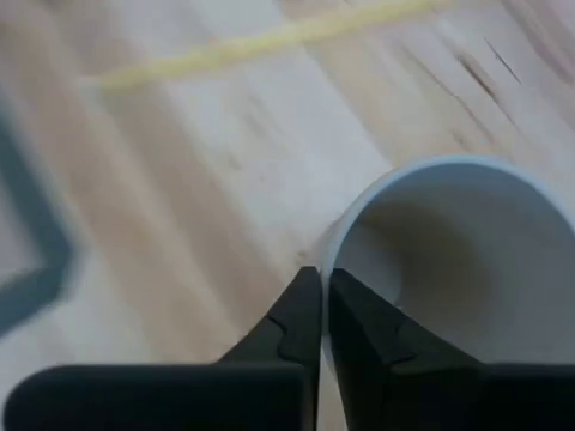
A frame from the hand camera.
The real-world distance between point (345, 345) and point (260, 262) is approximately 15.2 centimetres.
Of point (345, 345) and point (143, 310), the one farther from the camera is point (143, 310).
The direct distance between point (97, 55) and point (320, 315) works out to 25.1 centimetres.
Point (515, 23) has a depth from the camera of 24.9 centimetres.
